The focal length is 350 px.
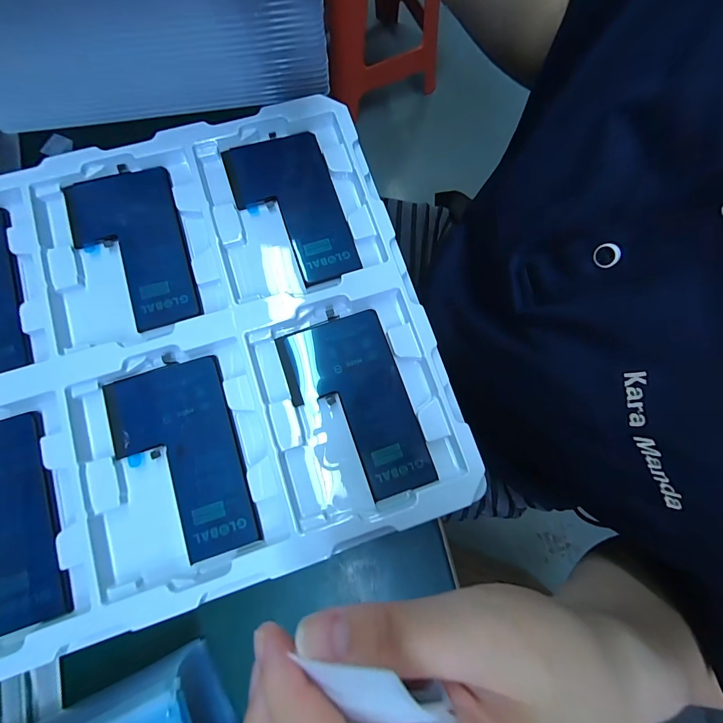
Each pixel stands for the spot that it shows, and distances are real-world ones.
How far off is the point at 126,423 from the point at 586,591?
267mm

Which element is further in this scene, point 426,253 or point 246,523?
point 426,253

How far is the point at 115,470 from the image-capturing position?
19.7cm

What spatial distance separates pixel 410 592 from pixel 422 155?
1368mm

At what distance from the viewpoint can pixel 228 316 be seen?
0.695 feet

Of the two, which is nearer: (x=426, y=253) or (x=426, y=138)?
(x=426, y=253)

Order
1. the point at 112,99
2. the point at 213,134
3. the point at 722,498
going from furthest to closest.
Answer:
the point at 112,99
the point at 213,134
the point at 722,498

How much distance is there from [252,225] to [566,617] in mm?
254

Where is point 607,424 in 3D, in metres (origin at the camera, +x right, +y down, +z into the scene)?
(0.131, 0.033, 0.189)

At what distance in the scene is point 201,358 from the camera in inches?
8.39

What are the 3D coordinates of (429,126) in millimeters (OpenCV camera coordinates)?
(236, -812, 1227)

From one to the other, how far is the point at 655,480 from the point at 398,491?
12.9cm

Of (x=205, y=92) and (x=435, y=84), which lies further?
(x=435, y=84)

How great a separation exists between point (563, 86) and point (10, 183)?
345 mm

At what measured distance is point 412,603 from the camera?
12.0 cm

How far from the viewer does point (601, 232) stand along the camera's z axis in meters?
0.18

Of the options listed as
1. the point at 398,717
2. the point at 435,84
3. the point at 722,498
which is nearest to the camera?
the point at 398,717

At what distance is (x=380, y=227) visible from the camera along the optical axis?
228mm

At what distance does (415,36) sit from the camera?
1.01 meters

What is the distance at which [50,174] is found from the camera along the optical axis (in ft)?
0.74

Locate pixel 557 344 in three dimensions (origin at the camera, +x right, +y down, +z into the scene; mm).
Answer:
(117, -10, 212)

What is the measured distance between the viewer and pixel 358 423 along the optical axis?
20.8 cm

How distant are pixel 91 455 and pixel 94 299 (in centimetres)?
9.4
